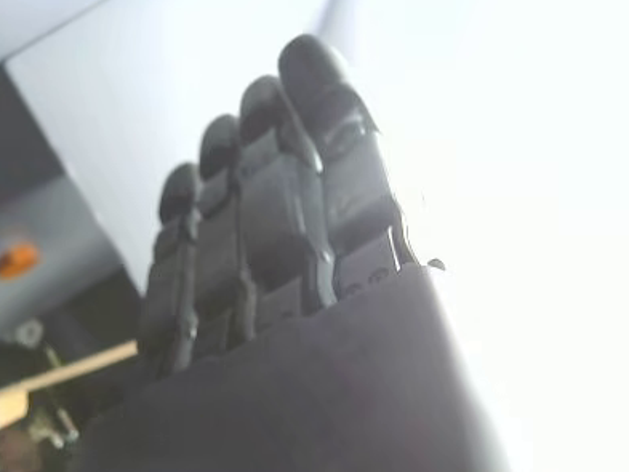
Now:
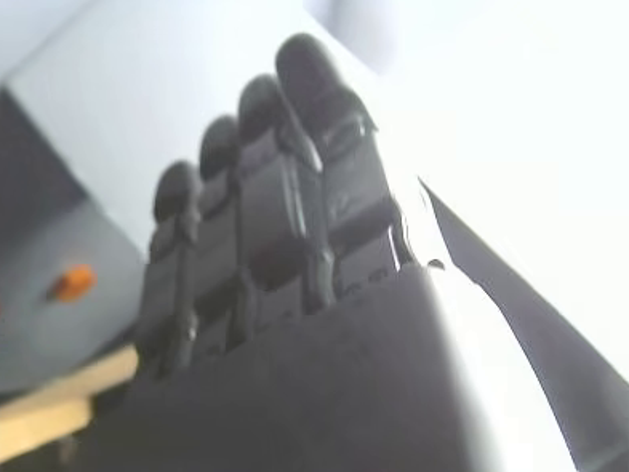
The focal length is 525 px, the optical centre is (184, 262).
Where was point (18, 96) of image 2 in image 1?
[14, 77]
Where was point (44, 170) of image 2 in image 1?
[16, 151]
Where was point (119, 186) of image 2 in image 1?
[113, 189]
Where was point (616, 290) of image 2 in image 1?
[518, 331]
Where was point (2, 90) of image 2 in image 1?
out of view
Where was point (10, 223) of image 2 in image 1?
out of view
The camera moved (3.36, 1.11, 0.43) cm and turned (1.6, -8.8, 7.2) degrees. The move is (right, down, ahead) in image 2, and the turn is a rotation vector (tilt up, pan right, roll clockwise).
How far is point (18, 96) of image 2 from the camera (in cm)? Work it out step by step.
Same point in image 1: (14, 77)
Lens distortion: small
Corrected for the turn = (14, 77) rotated by (-1.6, 8.8, -7.2) degrees = (81, 117)
Disparity in x = 81 - 18 = 63 px
Pixels from centre = 81 - 184 = -103 px
Depth = (focal length * move right - pixels from centre * move ahead) / disparity = (525 * 3.36 - (-103) * 0.43) / 63 = (1764 - (-44.29)) / 63 = 1808.29 / 63 = 28.7 cm
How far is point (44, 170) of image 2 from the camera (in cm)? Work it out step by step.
Same point in image 1: (16, 151)
Lens distortion: small
Corrected for the turn = (16, 151) rotated by (-1.6, 8.8, -7.2) degrees = (91, 186)
Disparity in x = 91 - 44 = 47 px
Pixels from centre = 91 - 184 = -93 px
Depth = (focal length * move right - pixels from centre * move ahead) / disparity = (525 * 3.36 - (-93) * 0.43) / 47 = (1764 - (-39.99)) / 47 = 1803.99 / 47 = 38.4 cm
